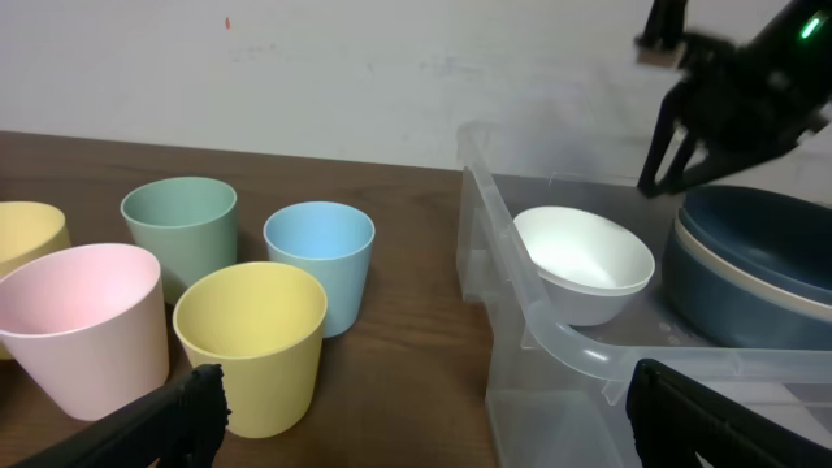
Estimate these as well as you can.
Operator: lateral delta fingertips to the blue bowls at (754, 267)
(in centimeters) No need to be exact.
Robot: 24 cm to the right, more or less.
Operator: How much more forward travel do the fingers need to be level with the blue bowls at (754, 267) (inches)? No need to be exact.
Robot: 7 in more.
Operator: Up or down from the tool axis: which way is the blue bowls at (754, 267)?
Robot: Move the gripper down.
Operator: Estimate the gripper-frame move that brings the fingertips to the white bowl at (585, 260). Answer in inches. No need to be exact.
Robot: Move the gripper 6 in to the right, 5 in down and 11 in forward.
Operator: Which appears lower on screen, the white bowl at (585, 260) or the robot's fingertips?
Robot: In the frame, the robot's fingertips appear lower than the white bowl at (585, 260).
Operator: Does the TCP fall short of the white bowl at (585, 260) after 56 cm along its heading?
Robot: no
